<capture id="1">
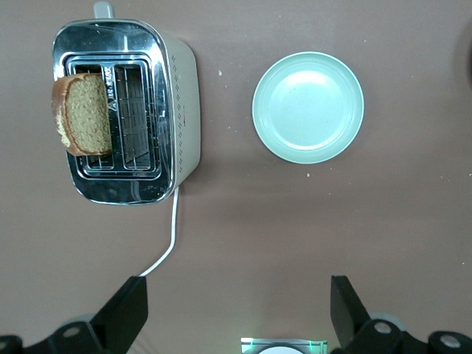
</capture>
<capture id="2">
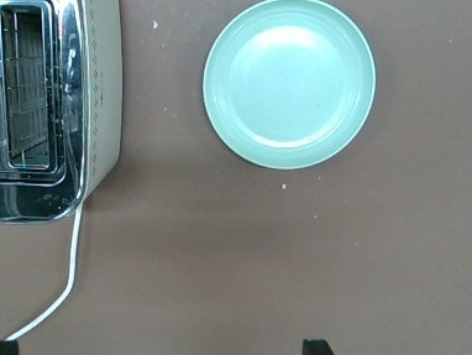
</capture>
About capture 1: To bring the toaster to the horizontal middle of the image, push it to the right.
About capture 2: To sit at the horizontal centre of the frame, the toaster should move right.
